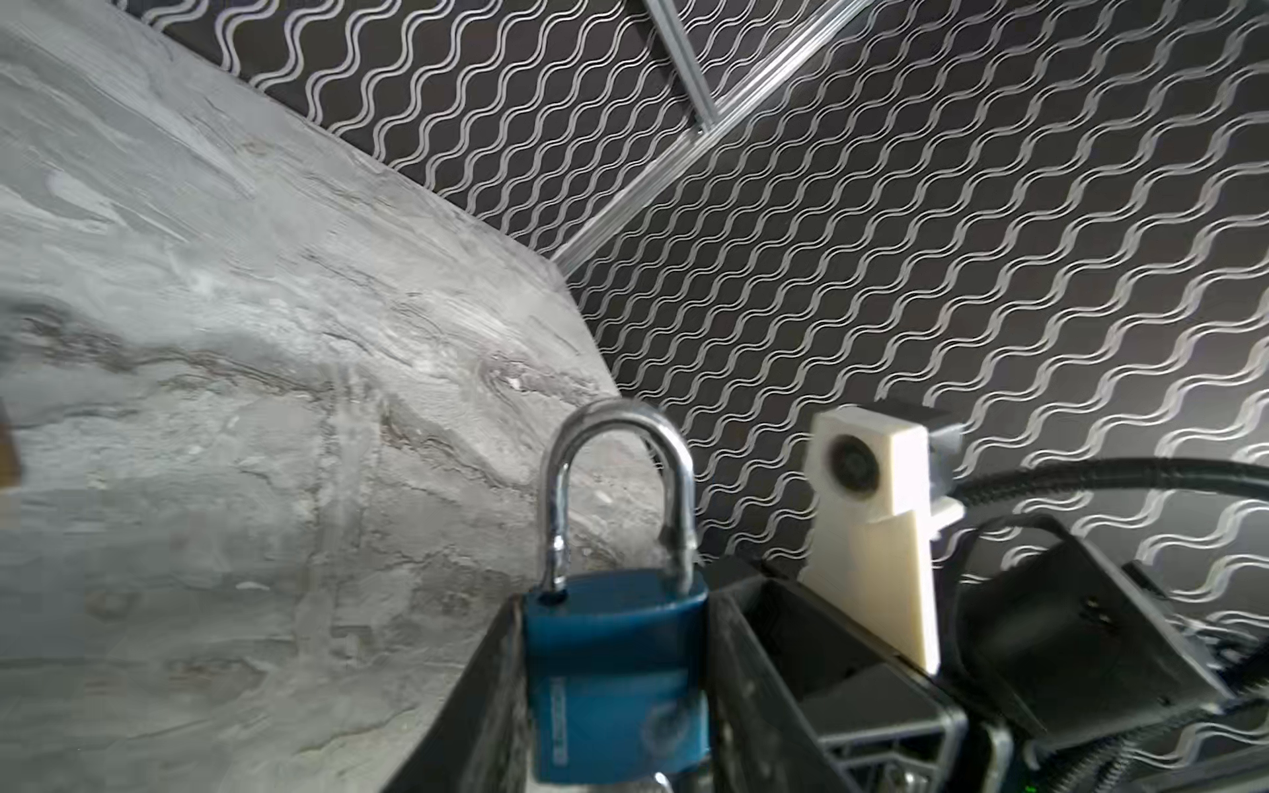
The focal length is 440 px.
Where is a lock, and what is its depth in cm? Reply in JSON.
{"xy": [615, 629], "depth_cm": 7.9}
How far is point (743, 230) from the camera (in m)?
0.793
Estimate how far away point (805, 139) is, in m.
0.760
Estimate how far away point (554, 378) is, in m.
0.641
